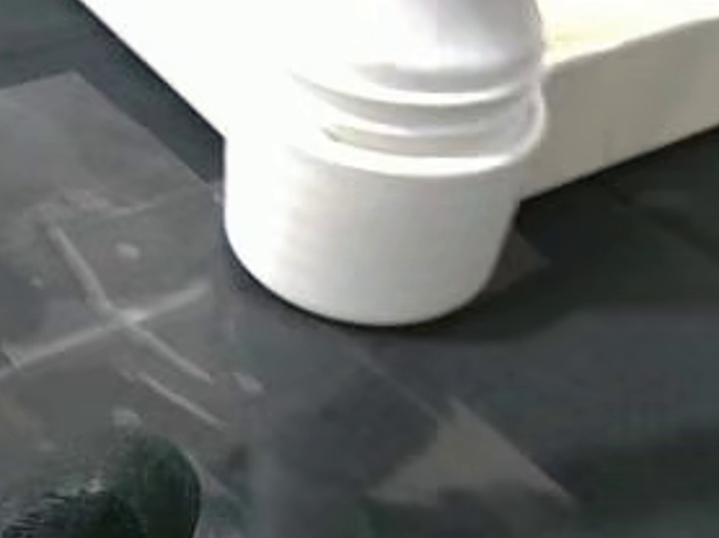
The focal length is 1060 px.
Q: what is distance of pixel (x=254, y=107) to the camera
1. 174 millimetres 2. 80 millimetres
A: 1.
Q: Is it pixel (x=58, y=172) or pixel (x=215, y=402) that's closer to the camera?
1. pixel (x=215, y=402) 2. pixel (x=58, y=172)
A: 1.
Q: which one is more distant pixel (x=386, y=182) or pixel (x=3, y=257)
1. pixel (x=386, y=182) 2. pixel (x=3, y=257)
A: 2.
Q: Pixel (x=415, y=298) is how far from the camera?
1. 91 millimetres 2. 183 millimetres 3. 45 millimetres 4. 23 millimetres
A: 2.
